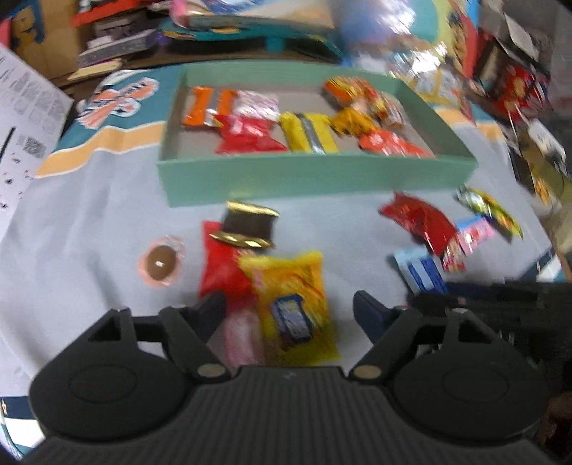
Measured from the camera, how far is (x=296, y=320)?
6.76 inches

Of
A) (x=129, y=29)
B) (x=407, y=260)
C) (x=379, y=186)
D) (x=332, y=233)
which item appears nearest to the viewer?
(x=407, y=260)

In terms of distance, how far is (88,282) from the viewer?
17.5 cm

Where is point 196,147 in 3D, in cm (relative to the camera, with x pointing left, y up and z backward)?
(10.8, 9.6, -28.9)

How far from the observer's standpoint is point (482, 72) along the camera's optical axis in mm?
678

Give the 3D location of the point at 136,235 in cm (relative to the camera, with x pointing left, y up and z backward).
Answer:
(13.8, -0.6, -21.3)

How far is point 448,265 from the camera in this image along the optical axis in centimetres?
23.7

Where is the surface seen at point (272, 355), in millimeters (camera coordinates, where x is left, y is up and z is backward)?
(11, -83, -161)

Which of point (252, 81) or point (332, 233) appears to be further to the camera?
point (252, 81)

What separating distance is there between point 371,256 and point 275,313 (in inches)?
4.39

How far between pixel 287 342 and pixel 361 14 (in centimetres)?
59.2

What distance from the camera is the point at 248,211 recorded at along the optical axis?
9.46 inches

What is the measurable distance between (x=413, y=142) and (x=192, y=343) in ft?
1.356

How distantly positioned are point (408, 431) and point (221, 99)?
371 millimetres

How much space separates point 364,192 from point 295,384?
0.829 feet

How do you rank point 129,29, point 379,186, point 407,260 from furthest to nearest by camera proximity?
1. point 129,29
2. point 379,186
3. point 407,260

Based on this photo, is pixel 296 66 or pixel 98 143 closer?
pixel 98 143

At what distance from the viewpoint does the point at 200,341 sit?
74 mm

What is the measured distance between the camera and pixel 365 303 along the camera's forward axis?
0.123 meters

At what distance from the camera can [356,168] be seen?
248 mm

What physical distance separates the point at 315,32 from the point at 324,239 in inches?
19.31

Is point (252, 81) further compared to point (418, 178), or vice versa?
point (252, 81)

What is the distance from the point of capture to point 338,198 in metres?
0.274
